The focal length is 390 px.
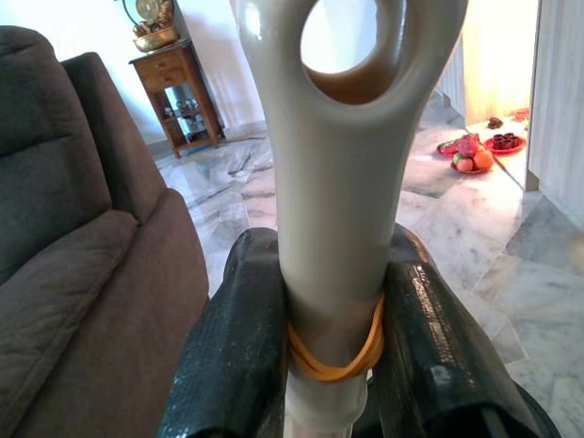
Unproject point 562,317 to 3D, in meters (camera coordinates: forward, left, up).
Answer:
(0.899, -0.643, -0.235)

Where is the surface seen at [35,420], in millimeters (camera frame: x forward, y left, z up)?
(518, 343, -269)

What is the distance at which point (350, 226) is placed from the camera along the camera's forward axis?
2.43 inches

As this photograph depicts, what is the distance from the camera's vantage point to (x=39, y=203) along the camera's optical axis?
80.7cm

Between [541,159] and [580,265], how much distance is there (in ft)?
1.200

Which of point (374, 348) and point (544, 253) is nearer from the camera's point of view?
point (374, 348)

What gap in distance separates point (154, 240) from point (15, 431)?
0.454 m

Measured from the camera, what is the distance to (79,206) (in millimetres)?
821

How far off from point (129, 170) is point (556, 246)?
1171 millimetres

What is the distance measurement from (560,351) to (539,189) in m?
0.642

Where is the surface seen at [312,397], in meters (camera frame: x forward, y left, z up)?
(0.084, -0.004, -0.039)

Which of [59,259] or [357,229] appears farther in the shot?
[59,259]

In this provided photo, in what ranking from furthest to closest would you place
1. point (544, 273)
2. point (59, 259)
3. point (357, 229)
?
point (544, 273) → point (59, 259) → point (357, 229)

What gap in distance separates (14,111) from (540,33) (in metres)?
1.353

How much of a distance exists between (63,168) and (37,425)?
0.498 metres

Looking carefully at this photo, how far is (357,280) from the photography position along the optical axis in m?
0.067

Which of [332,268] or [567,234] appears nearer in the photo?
[332,268]

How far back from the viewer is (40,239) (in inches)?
32.13

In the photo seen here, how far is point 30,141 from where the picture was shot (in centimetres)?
80.1

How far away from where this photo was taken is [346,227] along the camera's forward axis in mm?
62

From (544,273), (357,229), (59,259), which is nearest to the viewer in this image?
(357,229)

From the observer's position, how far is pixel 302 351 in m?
0.072

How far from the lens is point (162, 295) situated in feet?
2.867
